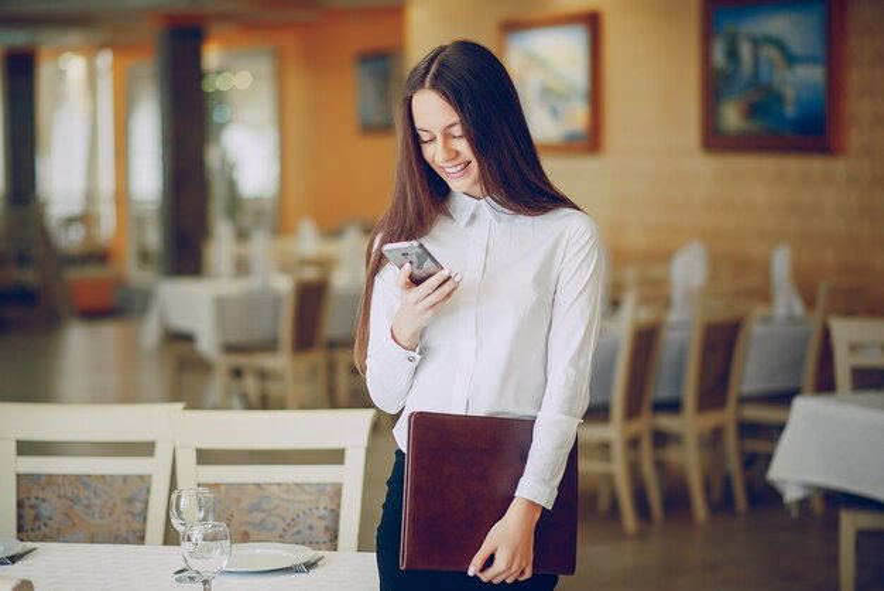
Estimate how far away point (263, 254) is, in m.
8.648
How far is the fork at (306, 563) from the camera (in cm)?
244.9
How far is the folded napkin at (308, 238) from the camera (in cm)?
1128.1
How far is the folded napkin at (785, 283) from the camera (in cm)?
690.6
